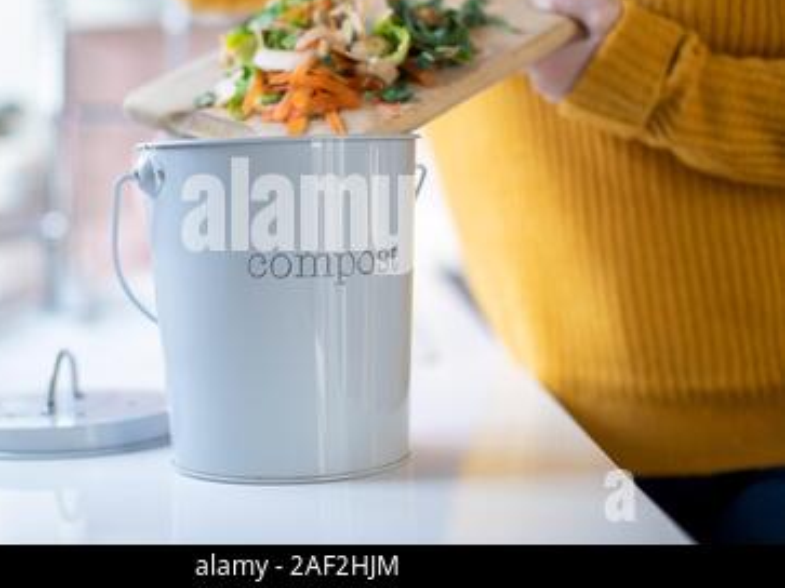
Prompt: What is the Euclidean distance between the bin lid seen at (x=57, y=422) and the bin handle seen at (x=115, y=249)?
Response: 0.16 metres

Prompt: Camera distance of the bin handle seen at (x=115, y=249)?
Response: 1.27 metres

